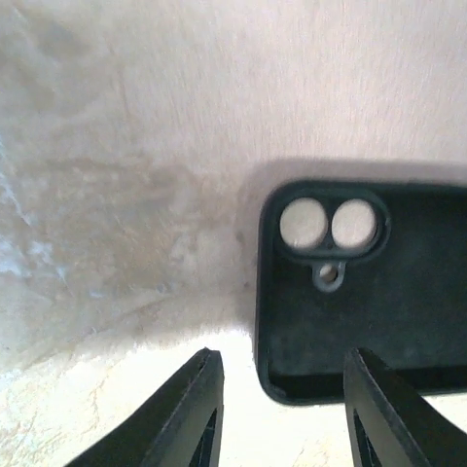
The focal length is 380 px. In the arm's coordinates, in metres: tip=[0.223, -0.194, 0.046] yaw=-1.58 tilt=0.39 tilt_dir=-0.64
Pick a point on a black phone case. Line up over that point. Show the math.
Black phone case: at (466, 289)
Where the gripper would land: (260, 324)
Error right in the picture ≈ 0.077 m
Error up in the picture ≈ 0.006 m
Picture right, in the arm's axes = (cos(yaw), sin(yaw)) = (cos(-1.58), sin(-1.58)) = (-0.009, -1.000)
Picture up, in the arm's axes = (-sin(yaw), cos(yaw)) = (1.000, -0.009)
Move = error right × picture right + error up × picture up = 0.077 × (-0.009, -1.000) + 0.006 × (1.000, -0.009) = (0.005, -0.077) m
Target = tip + move = (0.223, -0.194) + (0.005, -0.077) = (0.228, -0.271) m
Length of the move = √(0.005² + (-0.077)²) = 0.077 m
Lined up already (within 0.02 m)? 0.077 ≥ 0.02, so no
